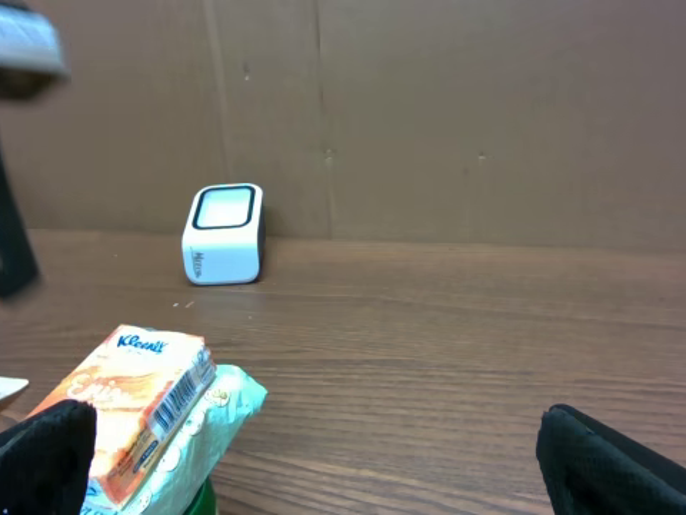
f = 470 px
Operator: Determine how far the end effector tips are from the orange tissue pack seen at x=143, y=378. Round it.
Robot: Around 5 inches to the orange tissue pack seen at x=143, y=378.
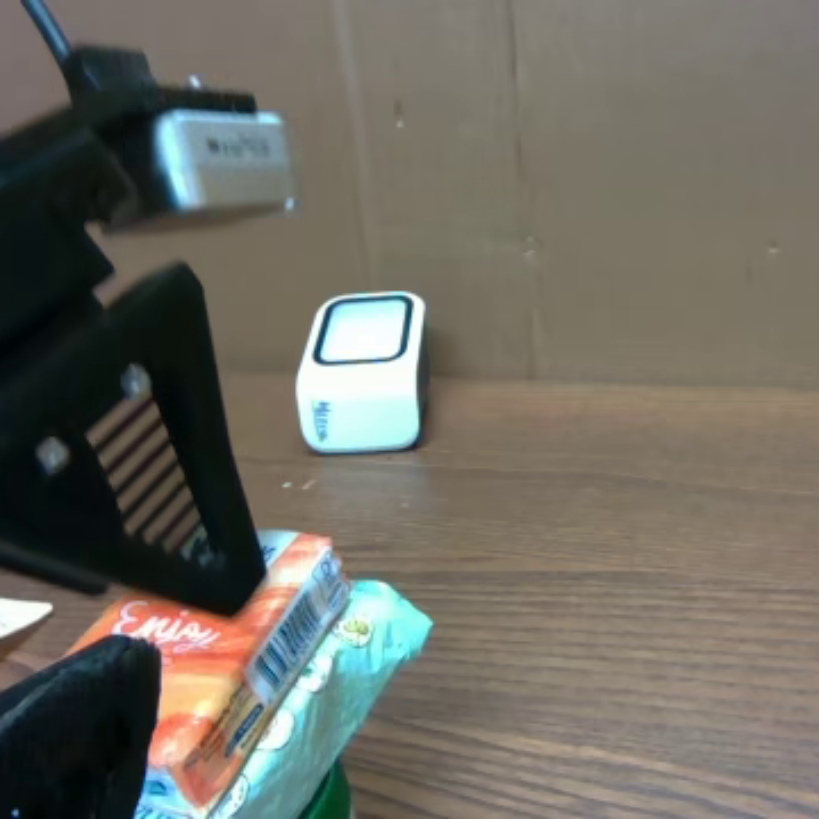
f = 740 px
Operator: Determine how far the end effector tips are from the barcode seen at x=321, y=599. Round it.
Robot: Around 5 inches to the barcode seen at x=321, y=599.
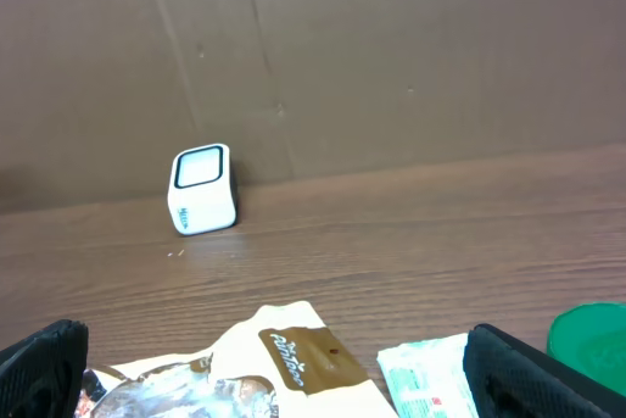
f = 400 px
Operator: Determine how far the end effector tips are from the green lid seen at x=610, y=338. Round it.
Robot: Around 7 inches to the green lid seen at x=610, y=338.
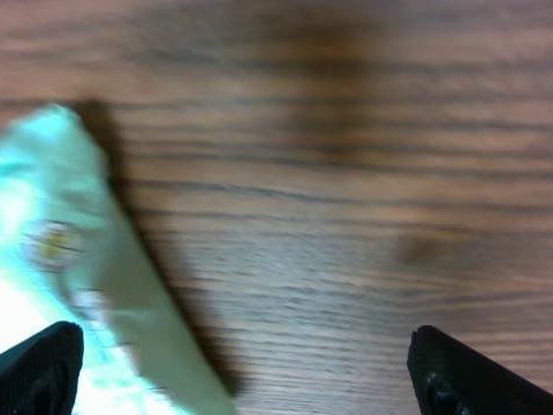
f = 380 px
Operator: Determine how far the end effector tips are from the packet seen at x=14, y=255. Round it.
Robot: Around 3 inches to the packet seen at x=14, y=255.
